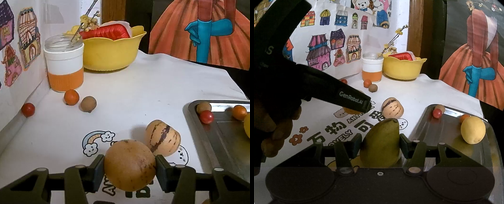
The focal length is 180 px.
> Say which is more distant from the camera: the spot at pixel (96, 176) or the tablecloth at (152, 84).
the tablecloth at (152, 84)
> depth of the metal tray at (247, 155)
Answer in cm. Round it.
22 centimetres
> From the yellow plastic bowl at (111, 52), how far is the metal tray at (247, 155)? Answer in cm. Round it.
34 centimetres
